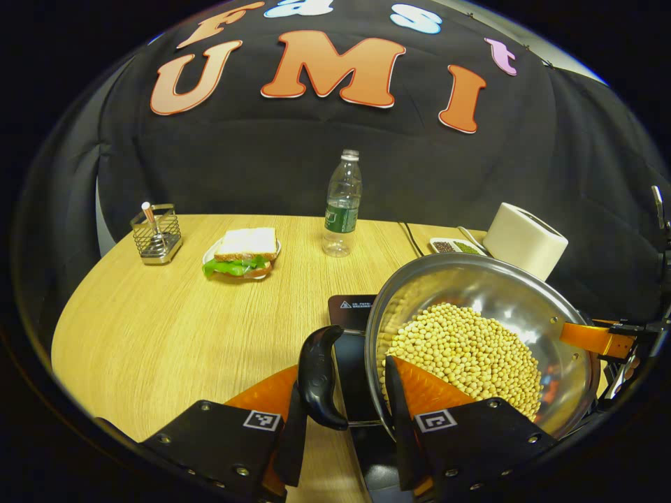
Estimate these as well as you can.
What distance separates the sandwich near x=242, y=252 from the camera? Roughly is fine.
~36 cm
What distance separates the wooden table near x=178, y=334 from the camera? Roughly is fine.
~23 cm
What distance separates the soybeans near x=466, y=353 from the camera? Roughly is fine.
~17 cm
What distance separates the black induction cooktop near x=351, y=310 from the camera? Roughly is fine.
~26 cm
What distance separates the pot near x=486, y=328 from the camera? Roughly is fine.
~20 cm
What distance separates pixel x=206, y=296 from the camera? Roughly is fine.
~31 cm
